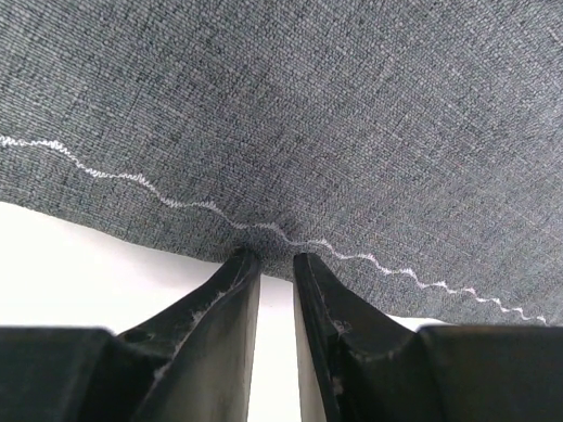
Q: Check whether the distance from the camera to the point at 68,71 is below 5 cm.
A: Nope.
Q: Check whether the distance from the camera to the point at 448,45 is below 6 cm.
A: Nope.
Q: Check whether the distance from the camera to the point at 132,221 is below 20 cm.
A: Yep.
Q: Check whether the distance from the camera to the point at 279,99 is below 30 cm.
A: Yep.
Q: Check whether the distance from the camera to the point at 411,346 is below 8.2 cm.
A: Yep.
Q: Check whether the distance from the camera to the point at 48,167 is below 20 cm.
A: Yep.
